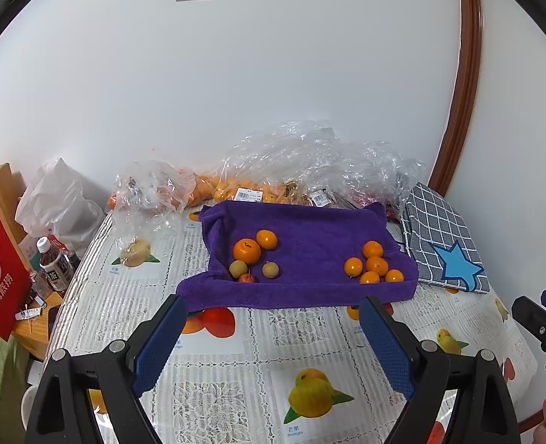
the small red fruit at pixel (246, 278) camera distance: 0.32 metres
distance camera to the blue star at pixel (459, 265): 0.39 metres
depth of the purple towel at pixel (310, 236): 0.45 metres
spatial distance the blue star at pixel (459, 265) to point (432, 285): 0.11 metres
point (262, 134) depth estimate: 0.50 metres
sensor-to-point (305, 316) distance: 0.30 metres
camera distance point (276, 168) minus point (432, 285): 0.17 metres
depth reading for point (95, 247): 0.34 metres
